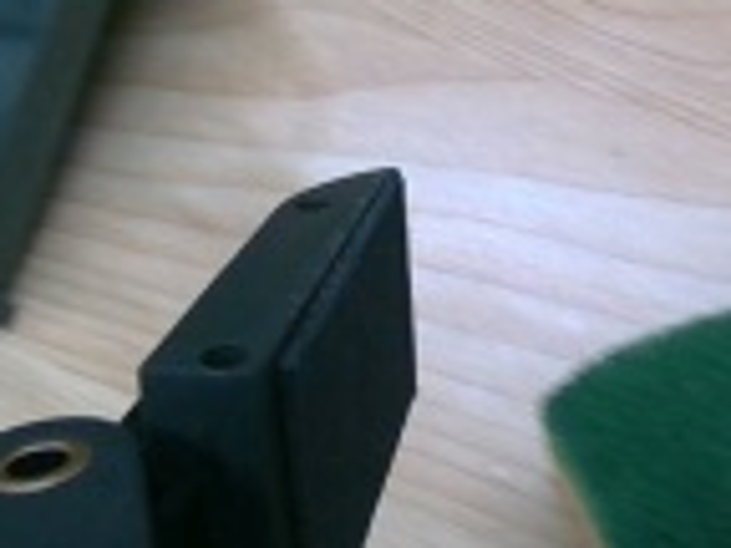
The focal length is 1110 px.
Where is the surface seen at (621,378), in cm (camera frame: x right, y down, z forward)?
(3.5, 1.4, 14.7)

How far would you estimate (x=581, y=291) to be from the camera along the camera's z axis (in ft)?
0.617

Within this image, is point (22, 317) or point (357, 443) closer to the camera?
point (357, 443)

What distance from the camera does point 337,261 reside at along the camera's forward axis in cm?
8.9

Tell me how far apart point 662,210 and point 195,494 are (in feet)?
0.438

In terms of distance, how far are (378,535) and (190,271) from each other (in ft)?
0.201

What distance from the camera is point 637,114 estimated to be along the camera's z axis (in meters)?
0.203

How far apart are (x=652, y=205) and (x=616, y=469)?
66 mm

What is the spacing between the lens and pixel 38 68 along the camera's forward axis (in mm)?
204

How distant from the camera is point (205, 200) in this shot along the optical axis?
8.51 inches

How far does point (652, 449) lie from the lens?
0.464ft

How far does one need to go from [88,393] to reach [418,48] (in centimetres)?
8.8

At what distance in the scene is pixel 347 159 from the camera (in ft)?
0.699

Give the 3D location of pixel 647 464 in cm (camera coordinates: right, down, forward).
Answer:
(3.6, 2.5, 14.1)

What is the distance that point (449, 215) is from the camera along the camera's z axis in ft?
0.663

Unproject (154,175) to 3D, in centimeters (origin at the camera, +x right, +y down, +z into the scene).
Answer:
(-3.8, -1.9, 22.2)

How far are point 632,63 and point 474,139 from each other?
0.035 m

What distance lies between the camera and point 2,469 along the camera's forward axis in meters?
0.075

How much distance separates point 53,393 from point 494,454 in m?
0.076
